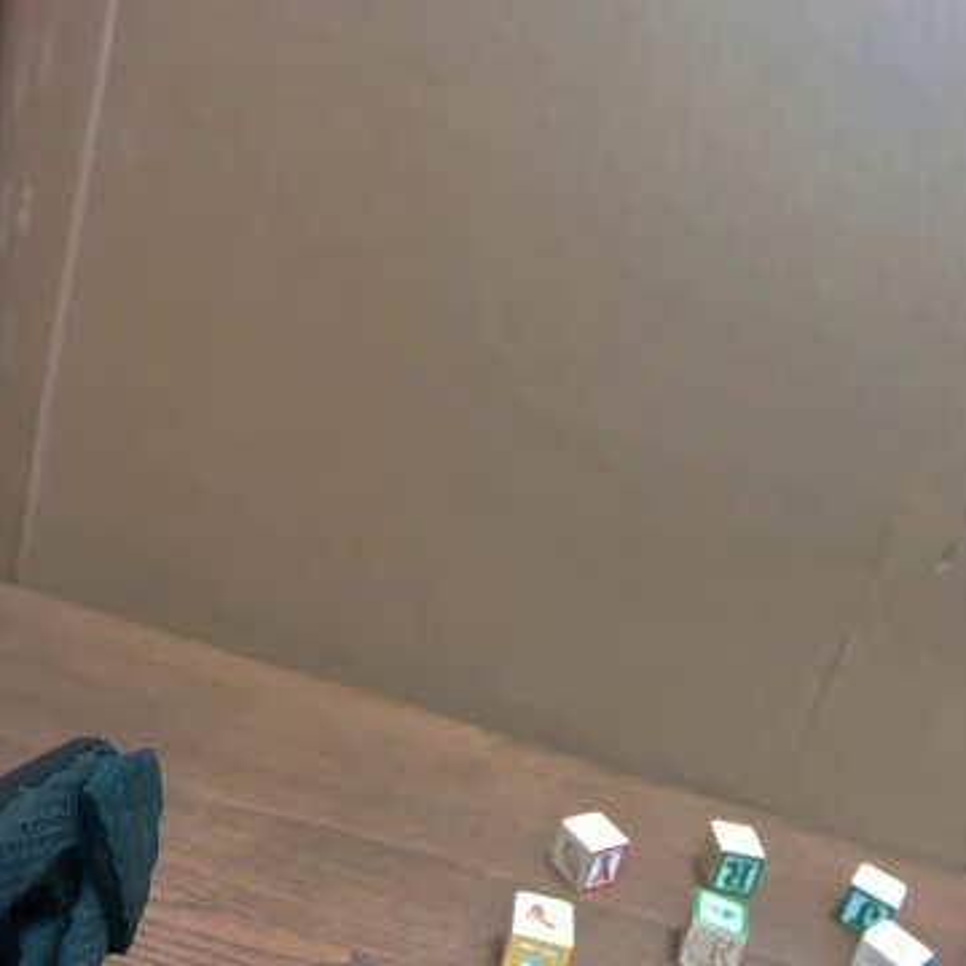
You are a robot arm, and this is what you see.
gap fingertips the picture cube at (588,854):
18 in
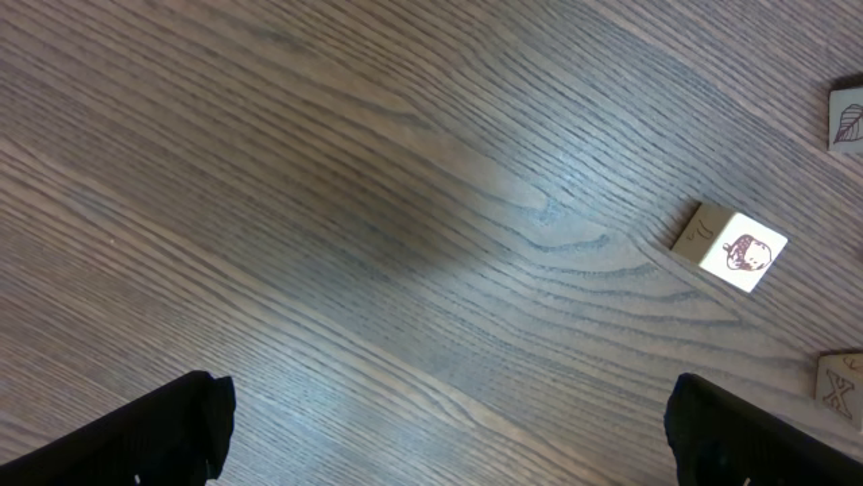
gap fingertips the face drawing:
7 in
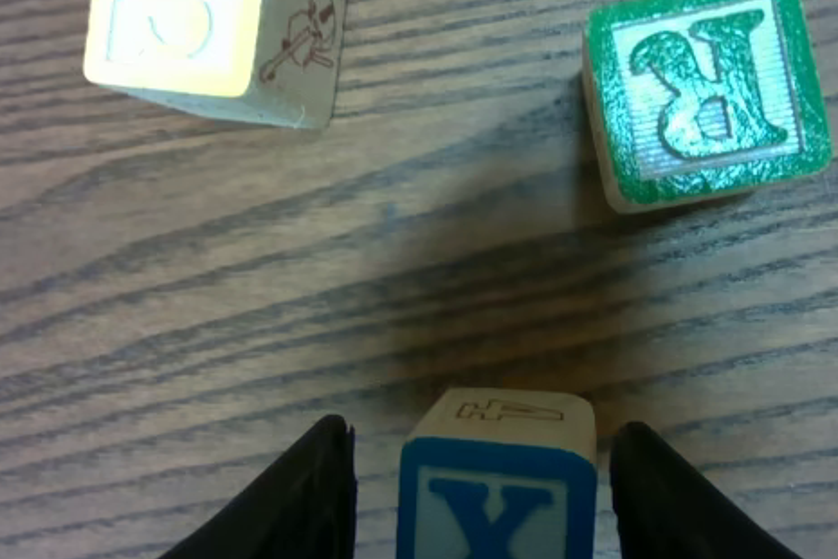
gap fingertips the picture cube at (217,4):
3 in
